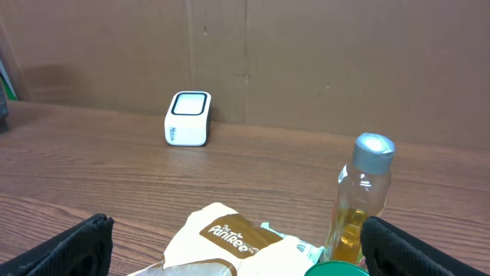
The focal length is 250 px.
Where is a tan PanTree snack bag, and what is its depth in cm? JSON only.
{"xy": [220, 246], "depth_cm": 24.1}
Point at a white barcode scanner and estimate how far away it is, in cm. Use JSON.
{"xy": [187, 119], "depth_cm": 52.3}
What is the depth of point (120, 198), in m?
0.384
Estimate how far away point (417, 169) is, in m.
0.462
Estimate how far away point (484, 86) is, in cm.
48.7
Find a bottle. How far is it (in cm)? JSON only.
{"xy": [364, 176], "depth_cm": 20.9}
